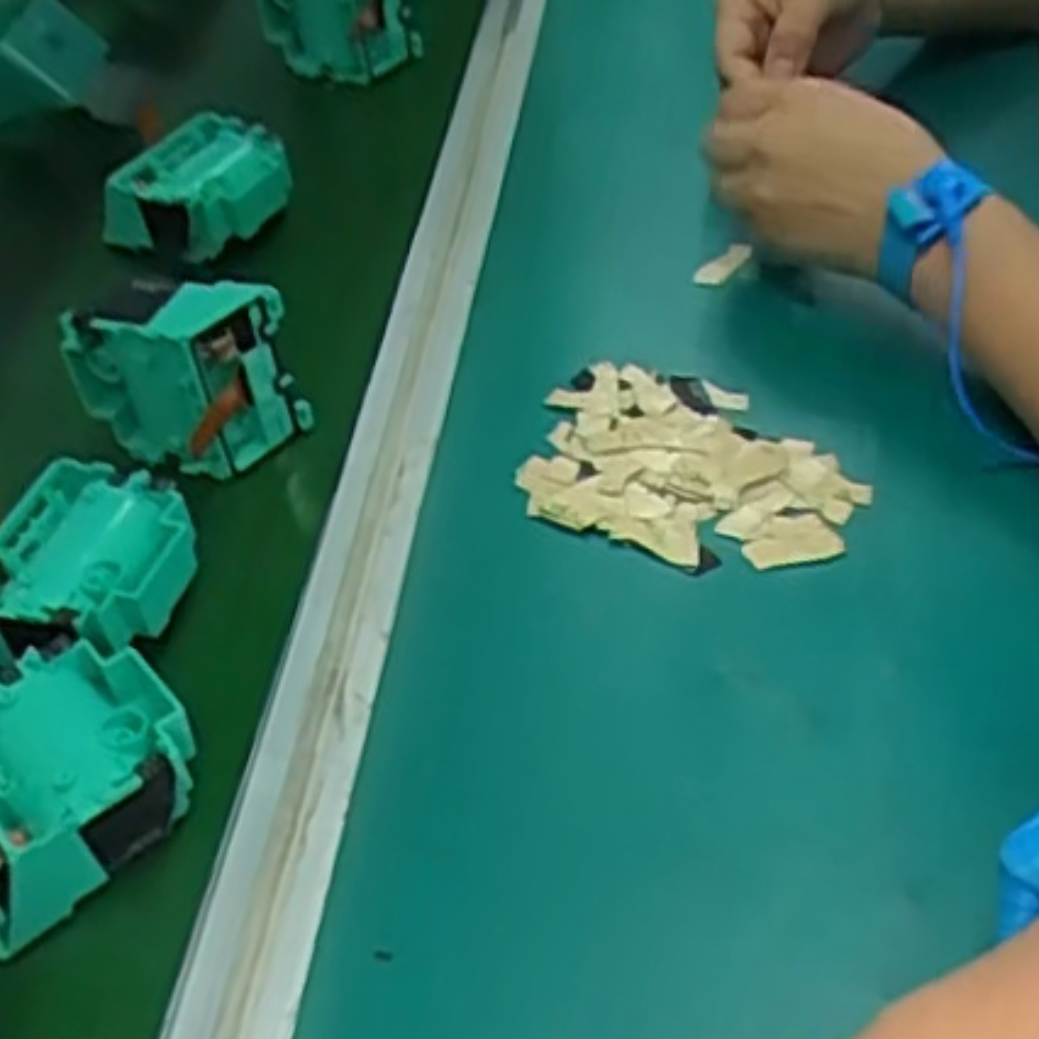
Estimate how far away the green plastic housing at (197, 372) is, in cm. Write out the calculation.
Opposite edges: (70, 380), (293, 380)
True size: about 8.9 cm
Size in pixels = 293 - 70 = 223 px
Focal length: about 1360 px
Depth = focal length * true size / size in pixels = 1360 * 8.9 / 223 = 54.3 cm
